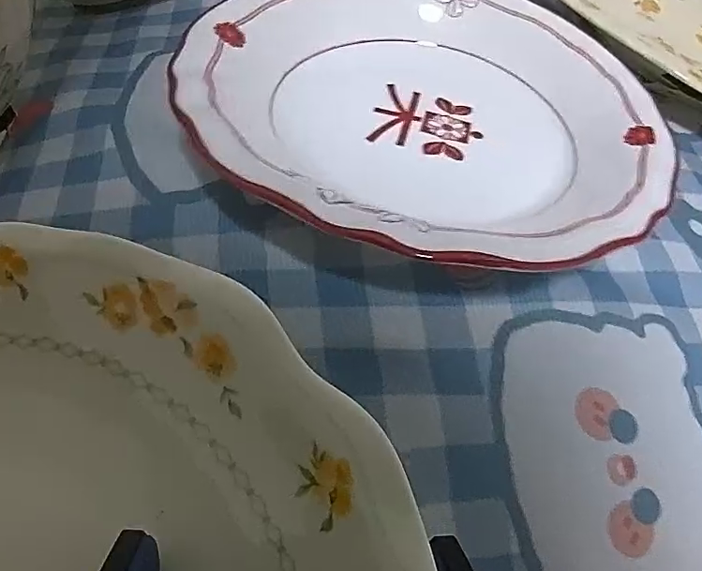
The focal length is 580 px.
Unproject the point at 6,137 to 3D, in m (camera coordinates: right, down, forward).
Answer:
(-0.137, -0.068, 0.203)

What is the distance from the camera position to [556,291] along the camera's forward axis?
0.579 ft

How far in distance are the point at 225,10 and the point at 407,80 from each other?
0.249 ft

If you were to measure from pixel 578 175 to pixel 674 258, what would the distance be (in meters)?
0.05

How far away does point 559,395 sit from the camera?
15.6 cm

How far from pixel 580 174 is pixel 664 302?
2.07 inches

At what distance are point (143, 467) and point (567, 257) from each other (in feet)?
0.38

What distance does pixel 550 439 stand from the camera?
14.8 cm

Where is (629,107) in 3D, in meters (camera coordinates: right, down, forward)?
(0.107, -0.072, 0.197)

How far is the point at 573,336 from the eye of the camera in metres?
0.17

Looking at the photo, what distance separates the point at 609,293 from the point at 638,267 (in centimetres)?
2.1

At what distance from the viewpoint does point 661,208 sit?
15.8 centimetres

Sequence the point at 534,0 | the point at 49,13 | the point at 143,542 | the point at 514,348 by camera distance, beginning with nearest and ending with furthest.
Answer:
1. the point at 143,542
2. the point at 514,348
3. the point at 49,13
4. the point at 534,0

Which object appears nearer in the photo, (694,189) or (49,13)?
(694,189)

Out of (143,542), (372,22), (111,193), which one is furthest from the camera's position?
(372,22)

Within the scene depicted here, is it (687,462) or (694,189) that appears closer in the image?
(687,462)

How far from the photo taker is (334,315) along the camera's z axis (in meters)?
0.16

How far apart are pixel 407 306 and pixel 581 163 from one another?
92 mm

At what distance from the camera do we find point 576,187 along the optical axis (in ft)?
0.62

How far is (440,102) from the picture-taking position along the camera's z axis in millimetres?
218

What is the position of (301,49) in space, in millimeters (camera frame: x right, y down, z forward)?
(-18, -97, 222)

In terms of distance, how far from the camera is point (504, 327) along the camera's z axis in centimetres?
16.7
